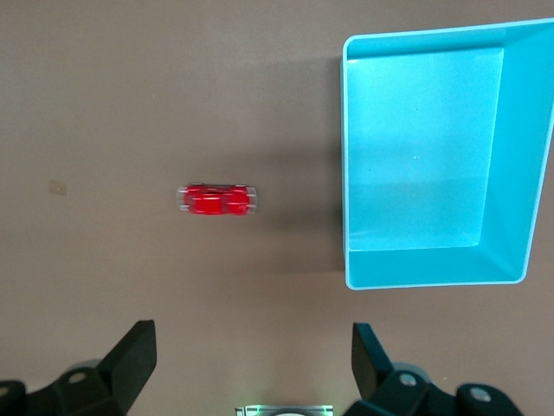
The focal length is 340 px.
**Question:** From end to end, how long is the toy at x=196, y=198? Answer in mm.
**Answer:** That's around 128mm.

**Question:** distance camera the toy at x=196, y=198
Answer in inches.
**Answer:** About 19.7in from the camera.

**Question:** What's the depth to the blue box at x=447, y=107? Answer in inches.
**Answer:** That's 18.9in.

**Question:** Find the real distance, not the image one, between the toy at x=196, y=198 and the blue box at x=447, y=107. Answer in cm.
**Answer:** The distance is about 38.8cm.

